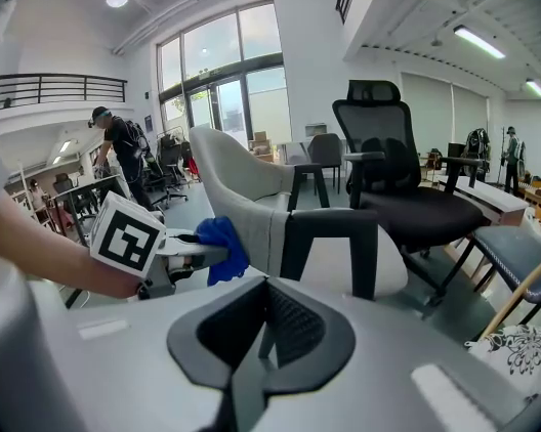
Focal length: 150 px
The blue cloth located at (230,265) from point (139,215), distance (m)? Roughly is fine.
0.16 m
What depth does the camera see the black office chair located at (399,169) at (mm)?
701 mm
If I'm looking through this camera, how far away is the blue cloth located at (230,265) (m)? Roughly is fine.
0.25 m
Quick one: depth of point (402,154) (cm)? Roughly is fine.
68 cm
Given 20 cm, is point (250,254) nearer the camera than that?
no
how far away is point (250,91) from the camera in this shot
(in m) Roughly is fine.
2.68 m
